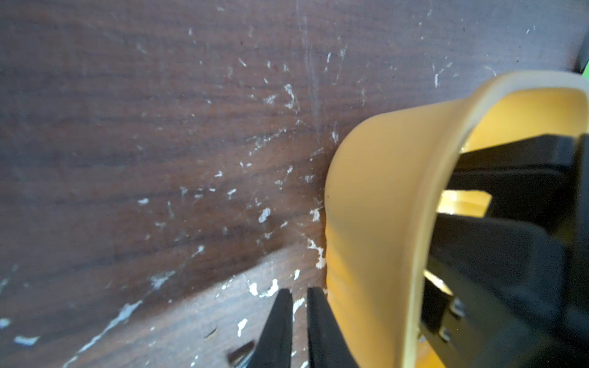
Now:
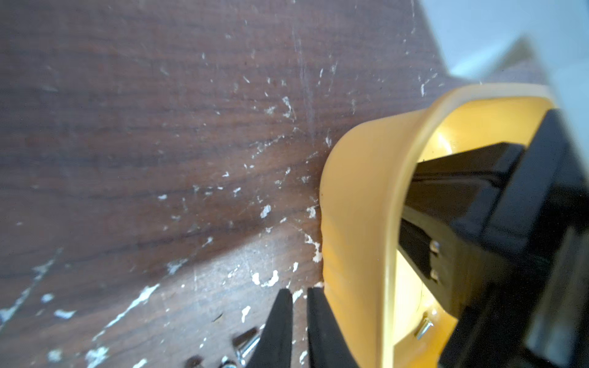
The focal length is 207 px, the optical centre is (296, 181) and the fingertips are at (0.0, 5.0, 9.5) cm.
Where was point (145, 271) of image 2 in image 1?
[125, 286]
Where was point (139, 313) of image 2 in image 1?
[119, 334]
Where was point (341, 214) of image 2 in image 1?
[352, 220]
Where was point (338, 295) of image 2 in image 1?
[342, 304]
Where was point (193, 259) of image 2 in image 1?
[181, 271]
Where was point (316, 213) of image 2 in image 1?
[320, 216]
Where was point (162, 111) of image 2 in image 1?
[140, 99]
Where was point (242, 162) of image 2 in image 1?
[237, 160]
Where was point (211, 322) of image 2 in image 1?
[204, 338]
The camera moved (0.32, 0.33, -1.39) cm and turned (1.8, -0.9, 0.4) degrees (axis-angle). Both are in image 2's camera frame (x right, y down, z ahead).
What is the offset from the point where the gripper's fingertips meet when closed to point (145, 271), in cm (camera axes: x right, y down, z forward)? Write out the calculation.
Match in image 1: (125, 286)
Lens distortion: small
Corrected for the turn = (125, 286) rotated by (-1.8, 0.9, -0.4) degrees = (128, 294)
Shift in y = 294 - 271 = 23 px
Pixels from centre = 294 - 181 = 113 px
Depth = (focal length × move down - pixels from centre × move ahead) / shift = (207 × 0.33 - 113 × (-1.39)) / 23 = (68.31 - (-157.07)) / 23 = 225.38 / 23 = 9.8 cm
Right of the camera ≈ -7.1 cm
Down from the camera ≈ 4.0 cm
Offset = (right, down, depth) - fingertips = (-7.1, 4.0, 9.8) - (0.0, 5.0, 9.5) = (-7.1, -1.0, 0.3) cm
Would closing now pinch that exact spot? no
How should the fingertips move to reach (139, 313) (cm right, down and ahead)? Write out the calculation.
Match in image 1: (119, 334)
Lens distortion: small
Corrected for the turn = (119, 334) rotated by (-1.8, 0.9, -0.4) degrees = (121, 343)
Shift in y = 343 - 313 = 30 px
Pixels from centre = 343 - 181 = 162 px
Depth = (focal length × move down - pixels from centre × move ahead) / shift = (207 × 0.33 - 162 × (-1.39)) / 30 = (68.31 - (-225.18)) / 30 = 293.49 / 30 = 9.8 cm
Right of the camera ≈ -7.4 cm
Down from the camera ≈ 5.8 cm
Offset = (right, down, depth) - fingertips = (-7.4, 5.8, 9.8) - (0.0, 5.0, 9.5) = (-7.4, 0.8, 0.3) cm
Would closing now pinch that exact spot? no
